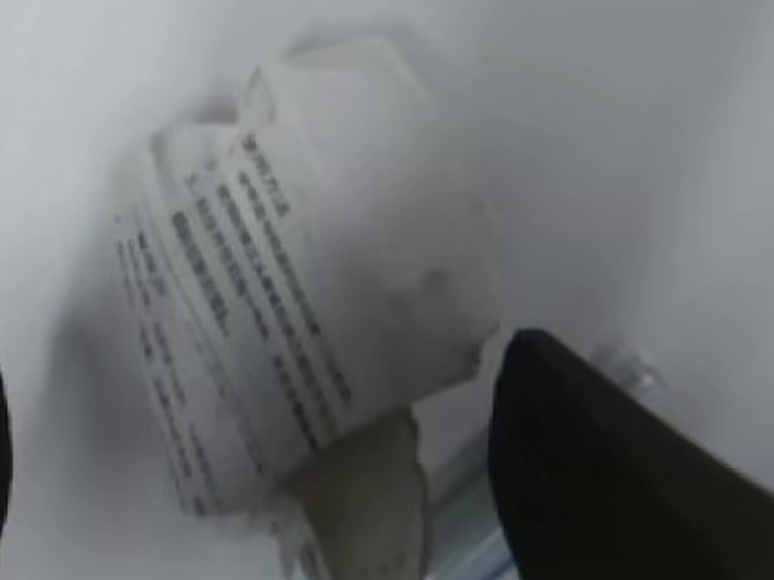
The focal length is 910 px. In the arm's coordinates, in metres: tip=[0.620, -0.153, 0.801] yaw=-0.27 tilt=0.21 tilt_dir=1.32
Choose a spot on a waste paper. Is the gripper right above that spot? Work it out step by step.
Waste paper: at (299, 310)
Spot straight below the gripper: (256, 411)
Error right in the picture: about 0.005 m
Error up in the picture: about 0.014 m
Picture right, in the arm's axes = (cos(yaw), sin(yaw)) = (cos(-0.27), sin(-0.27)) = (0.964, -0.267)
Picture up, in the arm's axes = (-sin(yaw), cos(yaw)) = (0.267, 0.964)
Move = error right * picture right + error up * picture up = 0.005 * (0.964, -0.267) + 0.014 * (0.267, 0.964) = (0.009, 0.012) m
Goal = tip + move = (0.620, -0.153) + (0.009, 0.012) = (0.629, -0.141) m
Distance to move = sqrt(0.009^2 + 0.012^2) = 0.015 m
Lined up (within 0.02 m)? 0.015 < 0.02, so yes
